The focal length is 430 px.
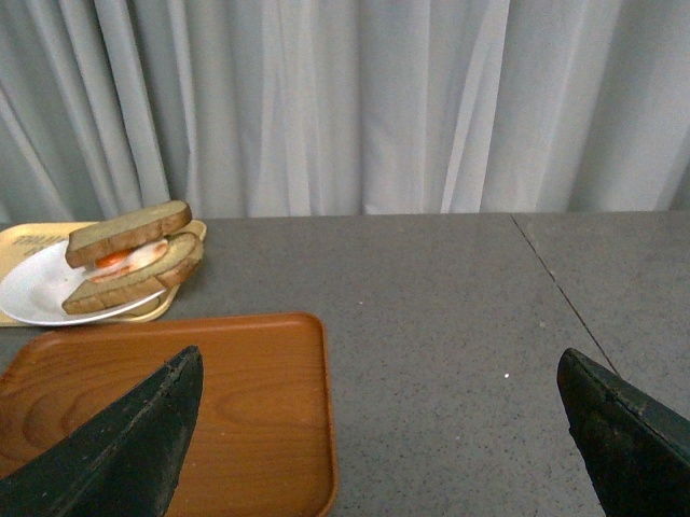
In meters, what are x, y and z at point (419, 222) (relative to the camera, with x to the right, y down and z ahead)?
(0.116, -0.064, 0.668)

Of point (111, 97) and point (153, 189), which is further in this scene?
point (153, 189)

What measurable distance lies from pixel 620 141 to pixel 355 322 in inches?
19.12

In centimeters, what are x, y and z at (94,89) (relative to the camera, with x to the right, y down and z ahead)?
(-33.2, -23.0, 56.2)

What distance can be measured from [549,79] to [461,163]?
0.151 m

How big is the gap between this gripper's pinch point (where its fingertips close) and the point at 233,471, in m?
0.284

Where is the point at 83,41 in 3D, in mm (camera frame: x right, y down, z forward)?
(-327, -278, 530)

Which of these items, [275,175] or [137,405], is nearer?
[137,405]

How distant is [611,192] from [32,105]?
86.4cm

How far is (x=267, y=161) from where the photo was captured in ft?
2.027

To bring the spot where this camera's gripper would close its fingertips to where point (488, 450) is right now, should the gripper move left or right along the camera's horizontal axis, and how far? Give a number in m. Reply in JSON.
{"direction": "right", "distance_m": 0.108}

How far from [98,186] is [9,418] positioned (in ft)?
1.250

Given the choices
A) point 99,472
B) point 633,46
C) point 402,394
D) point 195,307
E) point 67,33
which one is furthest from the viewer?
point 633,46

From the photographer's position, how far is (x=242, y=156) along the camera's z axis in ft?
2.075

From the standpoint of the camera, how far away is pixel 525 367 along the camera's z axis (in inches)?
16.43

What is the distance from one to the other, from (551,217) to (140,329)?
2.005 feet

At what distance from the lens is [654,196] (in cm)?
66.7

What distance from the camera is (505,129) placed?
0.601 m

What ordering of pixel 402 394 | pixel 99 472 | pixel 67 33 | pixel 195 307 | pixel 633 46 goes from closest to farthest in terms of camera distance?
pixel 99 472 < pixel 402 394 < pixel 195 307 < pixel 67 33 < pixel 633 46

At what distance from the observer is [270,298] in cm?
51.0

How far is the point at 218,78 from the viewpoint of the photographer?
575 millimetres

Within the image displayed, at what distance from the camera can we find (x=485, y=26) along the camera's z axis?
50.6 centimetres

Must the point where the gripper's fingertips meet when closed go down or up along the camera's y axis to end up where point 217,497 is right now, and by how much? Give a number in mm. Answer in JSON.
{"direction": "down", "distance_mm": 150}

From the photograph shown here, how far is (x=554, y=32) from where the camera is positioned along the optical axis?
1.713 ft

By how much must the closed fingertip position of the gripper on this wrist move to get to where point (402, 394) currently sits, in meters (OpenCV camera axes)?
(0.044, 0.097, 0.291)

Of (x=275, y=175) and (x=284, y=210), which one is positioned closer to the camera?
(x=275, y=175)

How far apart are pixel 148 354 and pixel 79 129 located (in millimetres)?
365
